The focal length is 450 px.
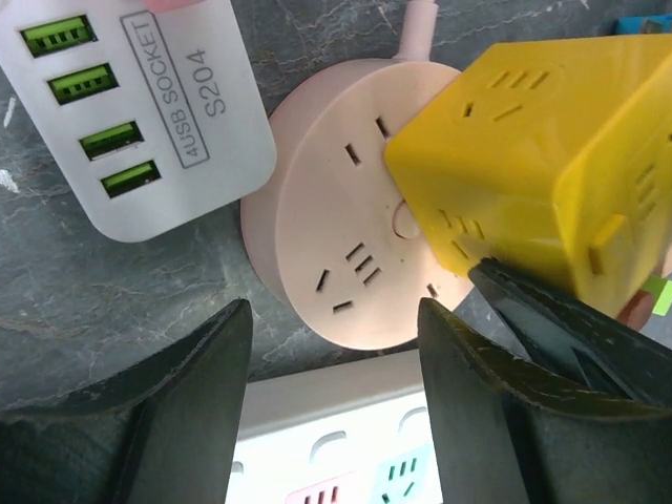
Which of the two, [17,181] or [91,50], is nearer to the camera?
[91,50]

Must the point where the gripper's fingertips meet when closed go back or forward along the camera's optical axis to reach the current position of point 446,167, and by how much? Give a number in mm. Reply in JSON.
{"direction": "back", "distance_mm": 29}

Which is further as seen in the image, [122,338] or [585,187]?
[122,338]

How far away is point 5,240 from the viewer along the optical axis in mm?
122

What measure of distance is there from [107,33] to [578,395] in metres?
0.11

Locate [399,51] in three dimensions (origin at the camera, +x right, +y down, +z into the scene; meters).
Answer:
(0.022, -0.068, 0.155)

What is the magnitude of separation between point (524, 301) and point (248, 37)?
0.11 m

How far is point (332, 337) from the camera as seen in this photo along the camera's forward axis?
15.4cm

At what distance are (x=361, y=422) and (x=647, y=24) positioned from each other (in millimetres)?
219

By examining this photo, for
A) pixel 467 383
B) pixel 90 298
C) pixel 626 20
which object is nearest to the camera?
pixel 467 383

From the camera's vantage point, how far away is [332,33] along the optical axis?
149 mm

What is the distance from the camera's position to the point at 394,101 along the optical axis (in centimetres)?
13.7

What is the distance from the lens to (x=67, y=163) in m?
0.10

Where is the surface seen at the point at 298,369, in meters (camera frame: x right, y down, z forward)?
(-0.016, 0.049, 0.190)

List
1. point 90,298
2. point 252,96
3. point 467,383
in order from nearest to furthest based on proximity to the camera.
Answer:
1. point 467,383
2. point 252,96
3. point 90,298

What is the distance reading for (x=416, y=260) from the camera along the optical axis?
16.3 centimetres

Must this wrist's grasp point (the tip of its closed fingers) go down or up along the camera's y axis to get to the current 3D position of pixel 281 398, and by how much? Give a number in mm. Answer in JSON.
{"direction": "down", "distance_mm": 35}

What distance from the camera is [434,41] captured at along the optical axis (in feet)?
0.56

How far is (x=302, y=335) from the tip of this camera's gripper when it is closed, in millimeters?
41

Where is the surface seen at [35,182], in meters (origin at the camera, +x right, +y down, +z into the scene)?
(-0.080, -0.019, 0.120)

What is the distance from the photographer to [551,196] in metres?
0.10

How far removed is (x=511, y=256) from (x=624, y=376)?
40 mm

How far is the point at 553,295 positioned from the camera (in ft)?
0.36

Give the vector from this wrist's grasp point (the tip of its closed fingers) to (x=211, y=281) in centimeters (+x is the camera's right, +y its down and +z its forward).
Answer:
(-4.2, -0.9, 0.7)

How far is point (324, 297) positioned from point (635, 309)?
23.3cm

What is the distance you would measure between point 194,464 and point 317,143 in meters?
0.09
